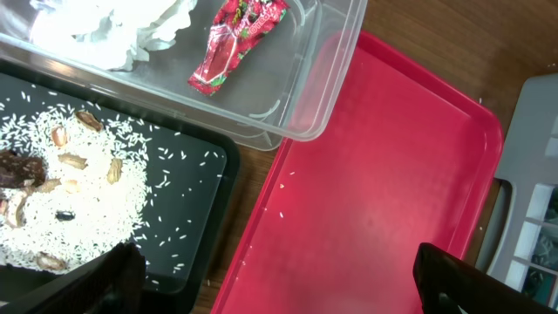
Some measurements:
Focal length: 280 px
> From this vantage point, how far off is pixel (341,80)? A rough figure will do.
about 23 cm
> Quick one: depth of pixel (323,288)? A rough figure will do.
about 34 cm
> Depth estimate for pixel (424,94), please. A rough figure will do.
about 37 cm
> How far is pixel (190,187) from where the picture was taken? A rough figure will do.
about 30 cm
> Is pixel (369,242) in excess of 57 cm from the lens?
no
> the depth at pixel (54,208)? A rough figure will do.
about 26 cm
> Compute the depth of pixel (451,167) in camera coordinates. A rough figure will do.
about 39 cm
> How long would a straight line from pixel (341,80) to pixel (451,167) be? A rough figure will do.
about 25 cm
